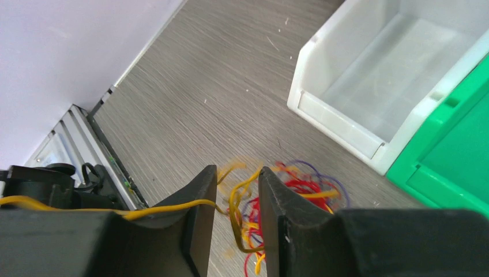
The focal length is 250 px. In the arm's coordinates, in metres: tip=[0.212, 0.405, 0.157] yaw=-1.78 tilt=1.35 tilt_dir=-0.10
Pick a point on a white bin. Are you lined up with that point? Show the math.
White bin: pixel (394, 50)
Spot straight below the gripper: (296, 210)
Gap right in the image: about 0.131 m
Gap up in the image: about 0.162 m
Image right, in the arm's axes = (cos(yaw), sin(yaw)) = (cos(-1.78), sin(-1.78)) = (-0.208, -0.978)
Image up, in the arm's axes = (-sin(yaw), cos(yaw)) = (0.978, -0.208)
Move = gap right * image right + gap up * image up = 0.131 * (-0.208, -0.978) + 0.162 * (0.978, -0.208) = (0.131, -0.162) m
Target = tip + move = (0.212, 0.405) + (0.131, -0.162) = (0.343, 0.243) m
Length of the move = sqrt(0.131^2 + (-0.162)^2) = 0.208 m
Lined up (within 0.02 m)? 0.208 >= 0.02, so no
